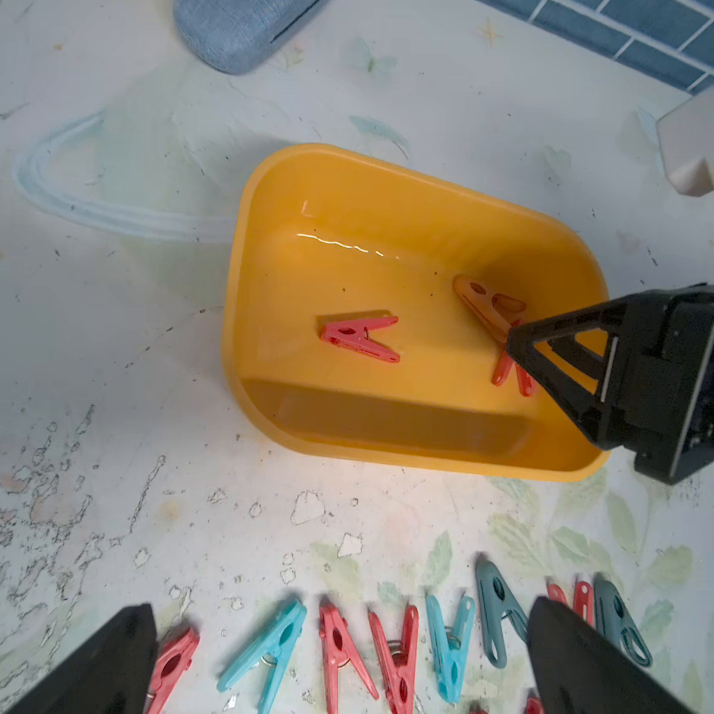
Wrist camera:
Give me the range from the camera to the grey-blue fabric case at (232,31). Answer: about 10.5 in
Do you know how far the fingertips are from the red clothespin at (339,650)? Answer: about 6.4 in
In the gripper's own frame, what is the left/right and up/down move toward the grey-blue fabric case? Answer: left by 2.9 in / up by 6.4 in
